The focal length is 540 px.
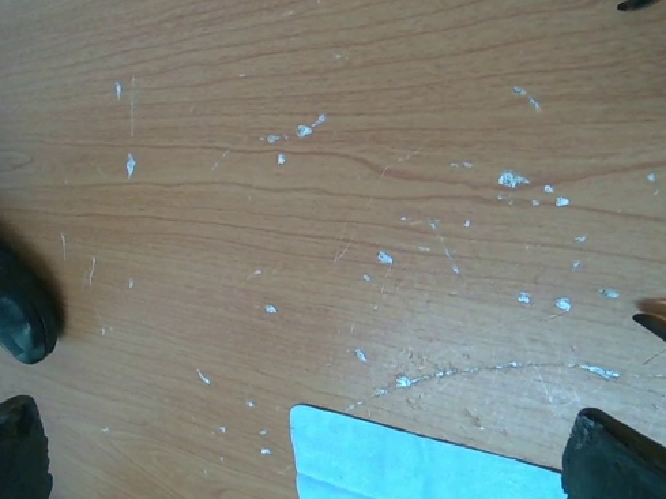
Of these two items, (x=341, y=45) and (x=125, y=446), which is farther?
(x=125, y=446)

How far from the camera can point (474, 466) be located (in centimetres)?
21.2

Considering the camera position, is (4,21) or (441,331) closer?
(441,331)

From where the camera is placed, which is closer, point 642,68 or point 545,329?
point 642,68

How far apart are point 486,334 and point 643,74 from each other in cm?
9.5

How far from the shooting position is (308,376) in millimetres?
248

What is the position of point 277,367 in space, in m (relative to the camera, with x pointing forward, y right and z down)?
(0.256, -0.027, 0.057)

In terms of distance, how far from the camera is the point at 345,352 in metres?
0.23

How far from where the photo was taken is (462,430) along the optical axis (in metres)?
0.21

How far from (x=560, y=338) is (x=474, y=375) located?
3.5cm

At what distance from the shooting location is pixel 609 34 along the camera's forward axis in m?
0.15

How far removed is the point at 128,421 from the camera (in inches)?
13.64

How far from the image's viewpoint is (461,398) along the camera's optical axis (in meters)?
0.21

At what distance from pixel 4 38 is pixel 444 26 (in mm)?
275

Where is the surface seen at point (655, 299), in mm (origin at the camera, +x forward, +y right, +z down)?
(163, 95, 15)

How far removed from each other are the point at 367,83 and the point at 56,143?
0.690ft

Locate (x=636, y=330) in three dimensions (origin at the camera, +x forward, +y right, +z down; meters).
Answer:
(0.168, 0.093, 0.025)

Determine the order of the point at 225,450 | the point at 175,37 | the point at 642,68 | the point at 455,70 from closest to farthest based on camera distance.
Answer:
the point at 642,68 → the point at 455,70 → the point at 175,37 → the point at 225,450

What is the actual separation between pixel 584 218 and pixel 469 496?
122mm

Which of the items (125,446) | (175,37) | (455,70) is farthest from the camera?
(125,446)

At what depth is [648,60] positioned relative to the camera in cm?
14.7

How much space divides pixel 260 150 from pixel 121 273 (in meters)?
0.13

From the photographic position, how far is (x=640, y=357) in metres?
0.17
